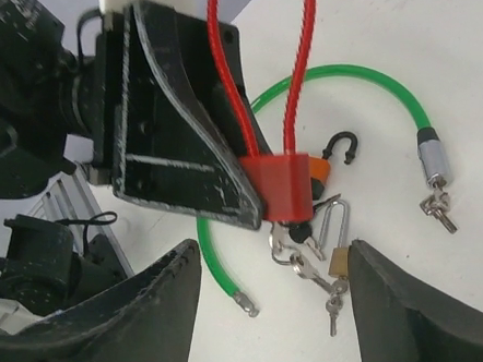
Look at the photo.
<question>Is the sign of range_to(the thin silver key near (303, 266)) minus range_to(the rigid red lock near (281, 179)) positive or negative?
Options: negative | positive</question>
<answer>positive</answer>
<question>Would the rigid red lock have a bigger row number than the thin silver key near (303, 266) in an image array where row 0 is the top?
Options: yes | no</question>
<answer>no</answer>
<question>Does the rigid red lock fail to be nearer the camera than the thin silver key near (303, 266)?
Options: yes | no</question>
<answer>no</answer>
